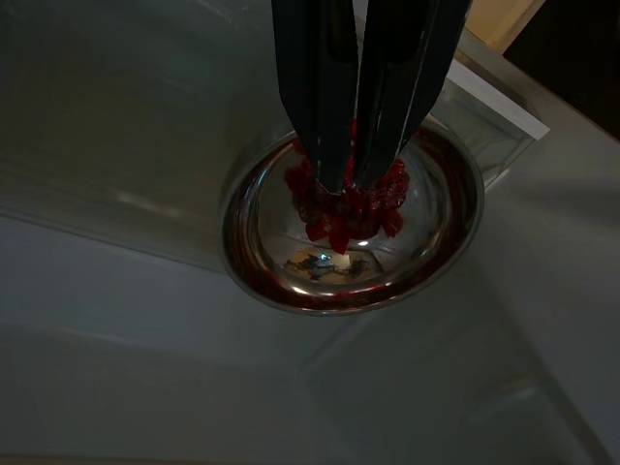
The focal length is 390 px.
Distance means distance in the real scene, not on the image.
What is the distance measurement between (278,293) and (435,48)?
9.25 inches

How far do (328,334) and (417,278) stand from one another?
193 mm

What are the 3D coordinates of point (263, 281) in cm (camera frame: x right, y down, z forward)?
(-3.3, 3.1, 27.8)

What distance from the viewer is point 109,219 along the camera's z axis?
0.325 m

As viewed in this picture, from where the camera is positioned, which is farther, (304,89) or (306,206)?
(306,206)

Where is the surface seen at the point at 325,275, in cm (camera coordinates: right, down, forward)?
(1.1, 2.8, 29.0)

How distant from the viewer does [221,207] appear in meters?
0.225

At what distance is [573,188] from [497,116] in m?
0.078

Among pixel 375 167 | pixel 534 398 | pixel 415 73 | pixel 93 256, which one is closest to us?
pixel 415 73

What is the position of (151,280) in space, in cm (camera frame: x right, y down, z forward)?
(-14.8, 3.9, 35.7)

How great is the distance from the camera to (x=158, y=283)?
36.0cm

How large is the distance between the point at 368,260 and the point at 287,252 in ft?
0.208

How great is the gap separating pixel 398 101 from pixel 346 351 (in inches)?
15.86

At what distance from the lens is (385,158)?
88 mm

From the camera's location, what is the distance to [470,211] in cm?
25.6

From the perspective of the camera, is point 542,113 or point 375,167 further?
point 542,113

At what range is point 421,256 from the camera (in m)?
0.289

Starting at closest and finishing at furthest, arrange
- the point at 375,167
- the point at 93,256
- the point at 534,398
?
the point at 375,167 → the point at 534,398 → the point at 93,256

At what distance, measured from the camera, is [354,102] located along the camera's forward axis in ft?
0.243

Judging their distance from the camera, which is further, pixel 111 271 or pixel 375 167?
pixel 111 271

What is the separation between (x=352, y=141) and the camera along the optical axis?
0.282ft

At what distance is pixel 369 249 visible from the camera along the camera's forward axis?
0.297 m

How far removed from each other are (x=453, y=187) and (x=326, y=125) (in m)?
0.197
